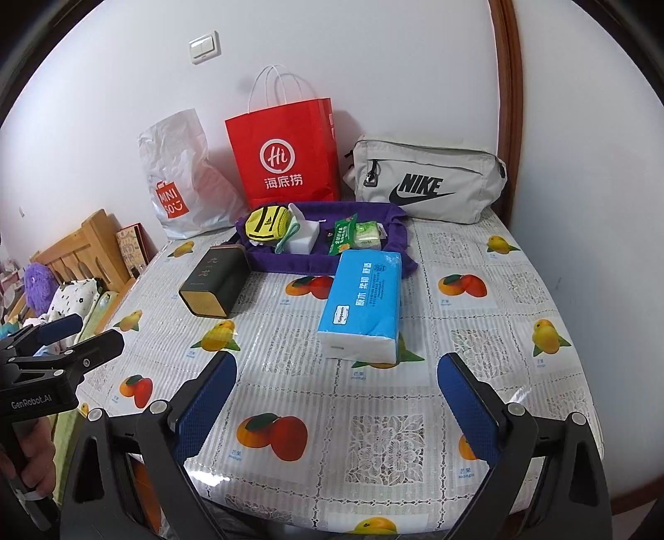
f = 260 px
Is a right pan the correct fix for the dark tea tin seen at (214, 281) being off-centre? no
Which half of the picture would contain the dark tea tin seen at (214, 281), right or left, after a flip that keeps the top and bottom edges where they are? right
